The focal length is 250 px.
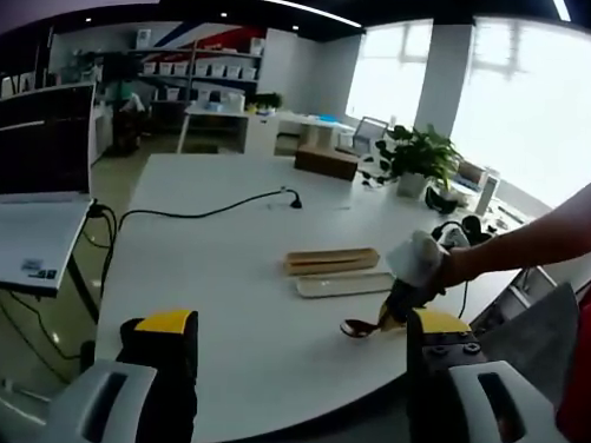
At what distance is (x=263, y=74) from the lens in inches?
200.74

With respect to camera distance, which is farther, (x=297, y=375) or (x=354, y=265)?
(x=354, y=265)

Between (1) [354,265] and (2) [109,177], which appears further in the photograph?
(2) [109,177]

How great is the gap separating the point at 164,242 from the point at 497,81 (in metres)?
3.123

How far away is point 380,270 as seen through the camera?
587 mm

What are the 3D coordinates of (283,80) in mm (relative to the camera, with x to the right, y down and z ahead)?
(-329, -3362, 5300)

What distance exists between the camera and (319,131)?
146.36 inches

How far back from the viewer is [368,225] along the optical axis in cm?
78.7

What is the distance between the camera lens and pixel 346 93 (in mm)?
4427

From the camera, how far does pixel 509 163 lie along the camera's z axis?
69.94 inches

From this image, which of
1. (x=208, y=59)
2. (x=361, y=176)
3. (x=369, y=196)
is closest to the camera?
(x=369, y=196)

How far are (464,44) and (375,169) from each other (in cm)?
259.8

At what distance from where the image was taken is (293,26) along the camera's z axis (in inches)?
184.60

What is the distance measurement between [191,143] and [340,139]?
99.63 inches

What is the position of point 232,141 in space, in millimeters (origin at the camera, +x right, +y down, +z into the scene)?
(-1145, -1412, 4235)

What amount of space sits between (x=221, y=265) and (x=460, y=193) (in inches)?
46.11

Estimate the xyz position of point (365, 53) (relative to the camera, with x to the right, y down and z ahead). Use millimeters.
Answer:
(1286, -3162, 3798)

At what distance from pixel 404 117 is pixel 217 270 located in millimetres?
3572

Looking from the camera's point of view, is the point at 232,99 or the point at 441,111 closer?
the point at 441,111

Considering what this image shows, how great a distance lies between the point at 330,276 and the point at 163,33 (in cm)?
650.8

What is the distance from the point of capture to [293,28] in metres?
4.720

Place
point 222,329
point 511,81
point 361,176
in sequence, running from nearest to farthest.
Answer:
point 222,329 → point 361,176 → point 511,81

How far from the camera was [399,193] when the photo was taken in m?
1.135
